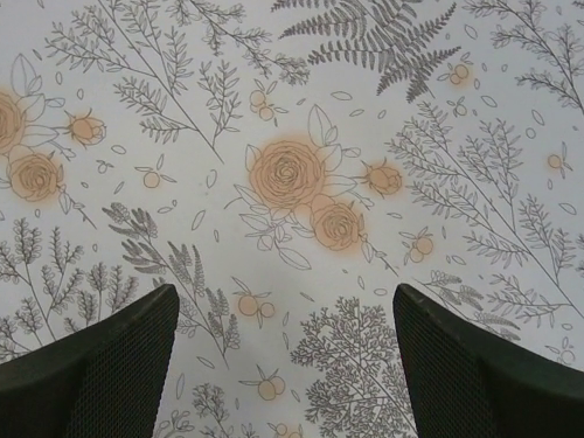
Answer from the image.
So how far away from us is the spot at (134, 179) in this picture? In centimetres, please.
25.8 centimetres
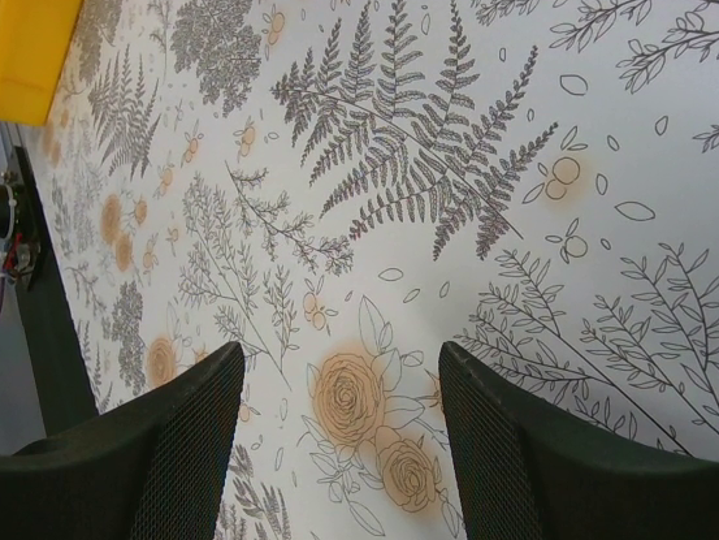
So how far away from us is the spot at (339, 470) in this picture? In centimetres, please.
21.7 centimetres
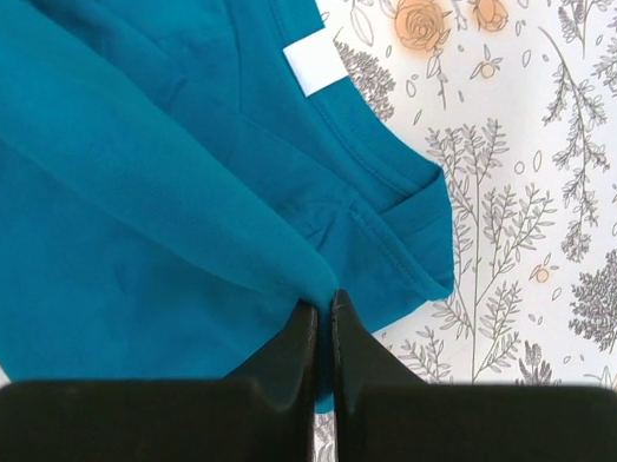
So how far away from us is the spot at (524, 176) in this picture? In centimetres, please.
24.9 centimetres
